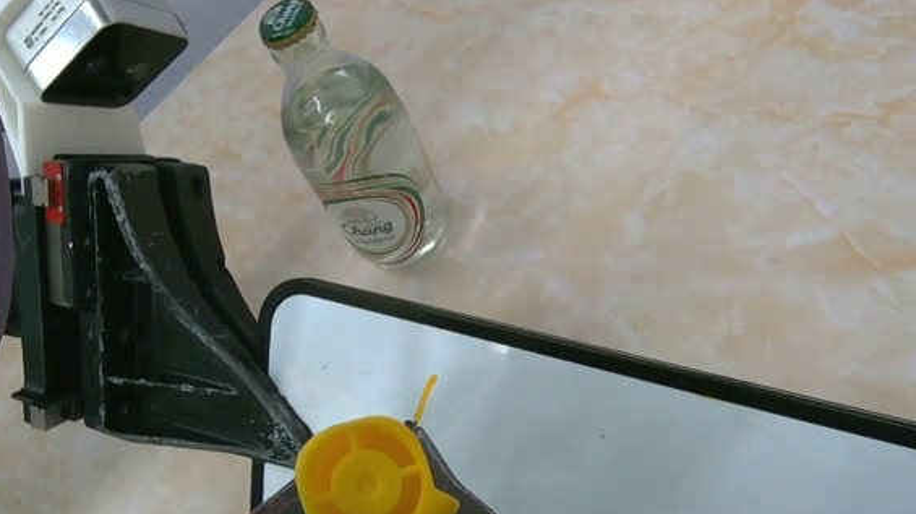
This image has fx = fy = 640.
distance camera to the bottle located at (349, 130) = 0.315 m.
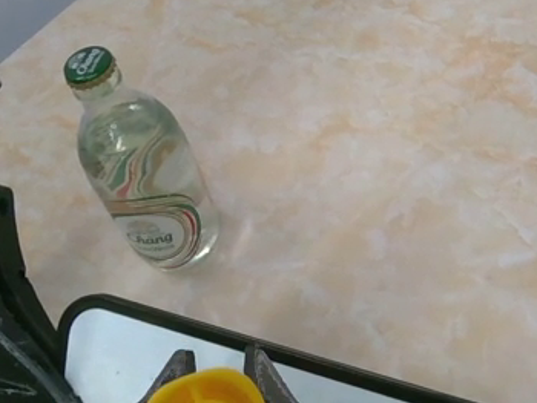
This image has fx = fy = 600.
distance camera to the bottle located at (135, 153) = 0.339 m.
